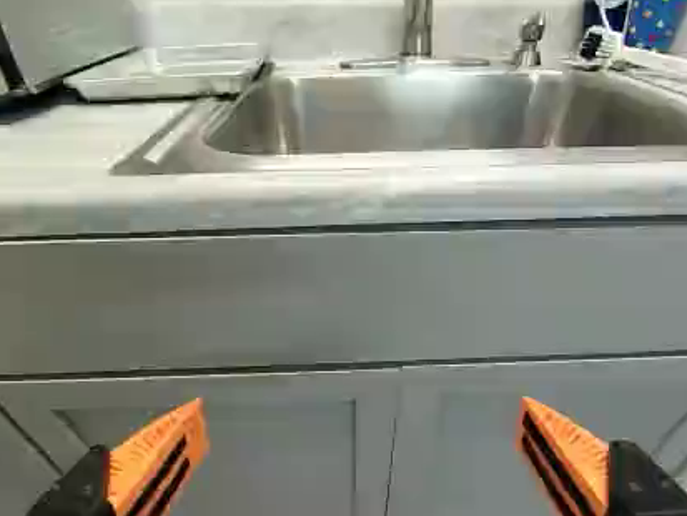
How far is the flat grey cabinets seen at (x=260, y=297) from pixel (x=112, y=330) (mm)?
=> Straight line: 147 mm.
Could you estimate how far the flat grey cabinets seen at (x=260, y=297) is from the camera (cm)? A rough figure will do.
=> The depth is 36 cm.
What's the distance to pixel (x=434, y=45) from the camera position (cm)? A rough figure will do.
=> I'd say 81 cm.
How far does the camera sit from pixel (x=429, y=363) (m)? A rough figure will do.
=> Its depth is about 0.41 m.
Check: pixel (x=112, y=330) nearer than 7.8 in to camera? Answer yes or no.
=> no
